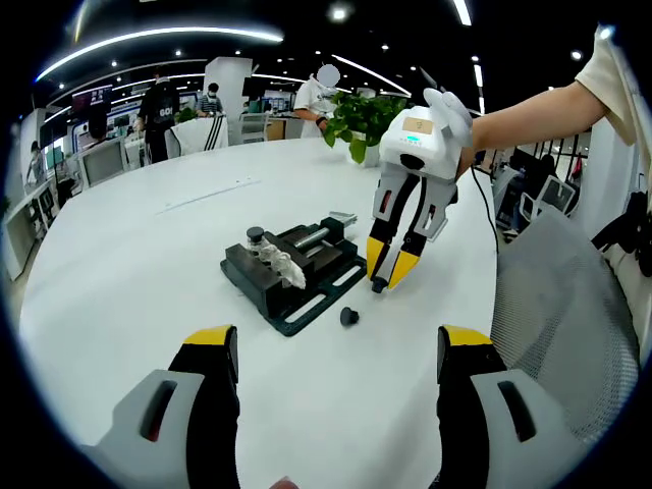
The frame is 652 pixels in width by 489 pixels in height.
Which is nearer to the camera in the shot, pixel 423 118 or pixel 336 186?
pixel 423 118

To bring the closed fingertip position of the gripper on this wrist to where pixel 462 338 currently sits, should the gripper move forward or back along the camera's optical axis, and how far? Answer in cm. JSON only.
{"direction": "back", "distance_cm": 3.2}

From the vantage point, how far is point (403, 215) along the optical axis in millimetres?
449

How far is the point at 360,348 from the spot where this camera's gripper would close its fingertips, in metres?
0.084

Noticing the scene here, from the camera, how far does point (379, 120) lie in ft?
2.179

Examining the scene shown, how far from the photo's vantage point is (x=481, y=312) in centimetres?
22.5

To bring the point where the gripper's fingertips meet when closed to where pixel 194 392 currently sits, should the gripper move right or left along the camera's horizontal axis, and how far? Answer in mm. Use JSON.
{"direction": "left", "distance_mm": 52}

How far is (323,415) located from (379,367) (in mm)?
67

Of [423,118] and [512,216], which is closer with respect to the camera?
[423,118]

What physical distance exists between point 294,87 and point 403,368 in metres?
6.570

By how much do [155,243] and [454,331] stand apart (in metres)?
0.398

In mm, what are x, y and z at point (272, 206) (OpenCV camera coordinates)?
(-122, -61, 416)

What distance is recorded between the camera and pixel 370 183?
0.611m

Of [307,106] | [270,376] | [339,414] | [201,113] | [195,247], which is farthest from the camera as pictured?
[201,113]

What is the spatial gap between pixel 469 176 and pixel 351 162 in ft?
2.607

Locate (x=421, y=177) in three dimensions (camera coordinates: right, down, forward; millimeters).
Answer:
(93, -62, 208)

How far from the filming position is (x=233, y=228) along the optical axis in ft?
1.087

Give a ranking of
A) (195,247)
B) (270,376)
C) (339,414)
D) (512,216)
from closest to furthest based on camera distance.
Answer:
(339,414), (270,376), (195,247), (512,216)

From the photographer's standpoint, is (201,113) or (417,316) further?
(201,113)

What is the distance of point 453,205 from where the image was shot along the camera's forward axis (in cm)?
56.3

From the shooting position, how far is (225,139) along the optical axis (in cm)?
96.5

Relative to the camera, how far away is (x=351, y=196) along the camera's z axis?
505 millimetres

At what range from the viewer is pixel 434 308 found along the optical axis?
0.232 metres

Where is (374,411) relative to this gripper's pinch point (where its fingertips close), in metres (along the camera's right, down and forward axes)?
(0.029, 0.082, 0.013)

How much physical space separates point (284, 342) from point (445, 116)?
0.811ft

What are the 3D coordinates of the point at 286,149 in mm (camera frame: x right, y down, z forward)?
(-225, -421, 962)

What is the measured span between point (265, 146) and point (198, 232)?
0.867m
